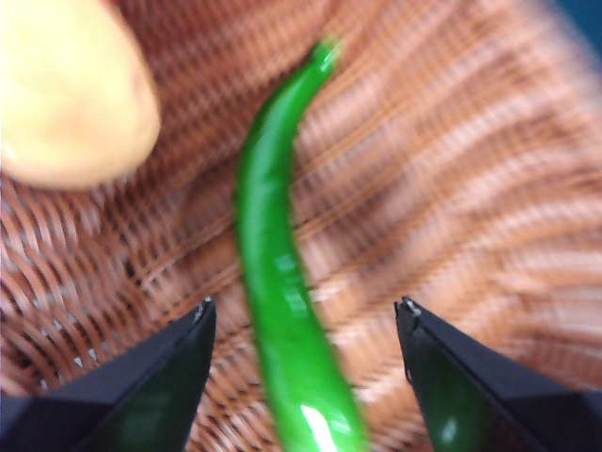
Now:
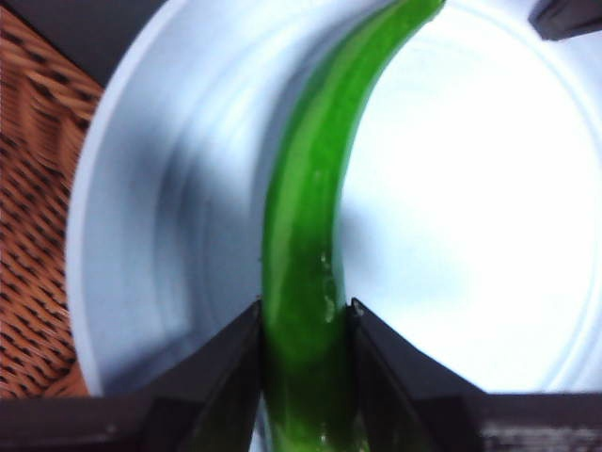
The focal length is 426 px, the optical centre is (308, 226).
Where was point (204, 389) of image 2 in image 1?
on the gripper
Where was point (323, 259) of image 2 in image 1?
moved
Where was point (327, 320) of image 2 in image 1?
moved
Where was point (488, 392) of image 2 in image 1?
on the gripper
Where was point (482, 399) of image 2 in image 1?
on the gripper
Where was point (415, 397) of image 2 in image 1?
on the gripper
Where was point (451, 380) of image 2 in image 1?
on the gripper
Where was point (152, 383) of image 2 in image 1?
on the gripper
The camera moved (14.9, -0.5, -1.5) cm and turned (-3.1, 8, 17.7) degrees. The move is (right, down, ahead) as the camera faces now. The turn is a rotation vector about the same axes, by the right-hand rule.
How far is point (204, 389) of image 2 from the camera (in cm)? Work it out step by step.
In image 1: it moves with the camera, so can't triangulate
Depth ~ 8.4 cm
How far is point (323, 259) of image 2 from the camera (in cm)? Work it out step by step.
In image 1: it moved, so can't triangulate
Depth ~ 11.8 cm
